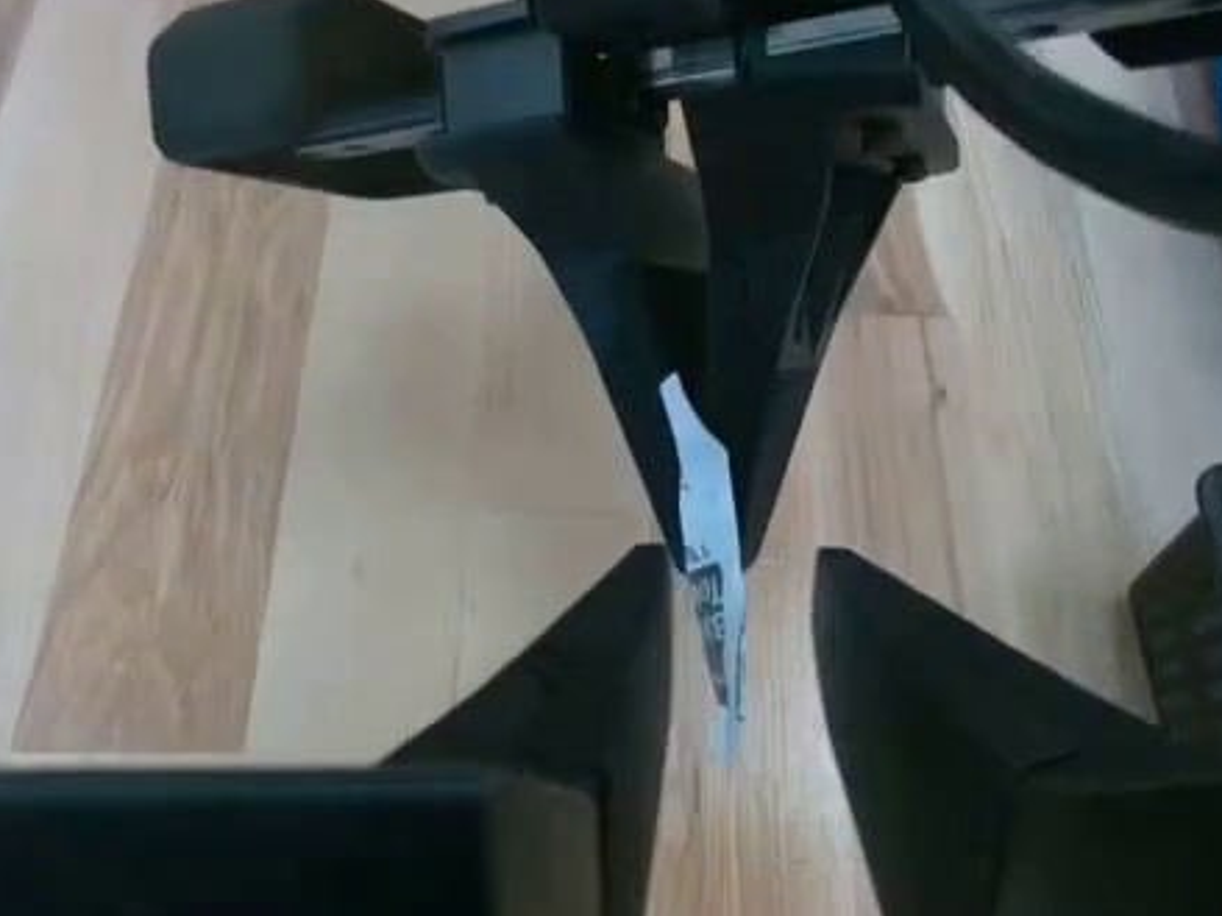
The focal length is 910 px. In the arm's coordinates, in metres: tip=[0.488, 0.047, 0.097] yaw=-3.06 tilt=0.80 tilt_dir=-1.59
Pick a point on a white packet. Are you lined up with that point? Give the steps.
White packet: pixel (708, 561)
Going straight down, the gripper lands at: (652, 699)
Error right in the image ≈ 0.002 m
Error up in the image ≈ 0.012 m
Image right, in the arm's axes = (cos(yaw), sin(yaw)) = (cos(-3.06), sin(-3.06)) = (-0.997, -0.082)
Image up, in the arm's axes = (-sin(yaw), cos(yaw)) = (0.082, -0.997)
Move = error right * image right + error up * image up = 0.002 * (-0.997, -0.082) + 0.012 * (0.082, -0.997) = (-0.001, -0.012) m
Goal = tip + move = (0.488, 0.047) + (-0.001, -0.012) = (0.487, 0.035) m
Length of the move = sqrt((-0.001)^2 + (-0.012)^2) = 0.012 m
Lined up (within 0.02 m)? 0.012 < 0.02, so yes
